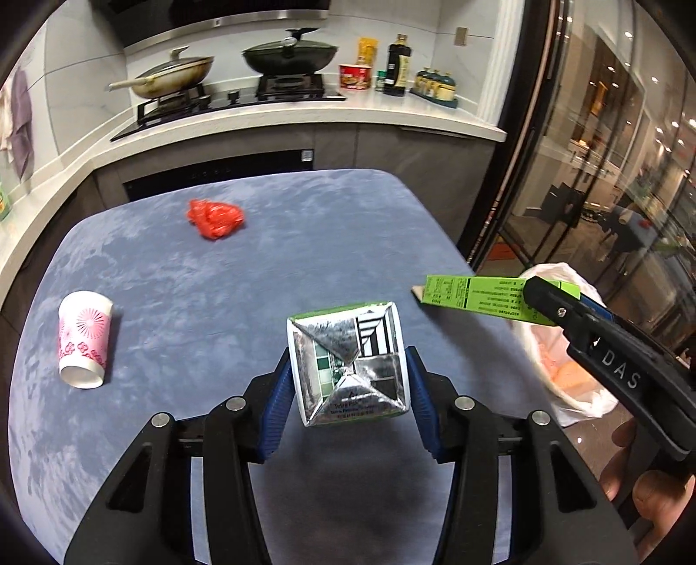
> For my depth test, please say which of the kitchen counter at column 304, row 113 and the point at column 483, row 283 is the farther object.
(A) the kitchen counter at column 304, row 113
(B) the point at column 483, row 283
A
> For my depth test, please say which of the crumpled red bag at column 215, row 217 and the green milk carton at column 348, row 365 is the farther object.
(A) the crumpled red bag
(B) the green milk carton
A
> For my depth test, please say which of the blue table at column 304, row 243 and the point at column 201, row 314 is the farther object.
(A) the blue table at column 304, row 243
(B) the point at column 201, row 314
A
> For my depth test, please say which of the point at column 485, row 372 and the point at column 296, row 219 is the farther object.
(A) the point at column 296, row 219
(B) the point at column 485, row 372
A
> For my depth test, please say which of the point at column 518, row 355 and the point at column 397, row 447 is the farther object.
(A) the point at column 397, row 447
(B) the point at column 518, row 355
B
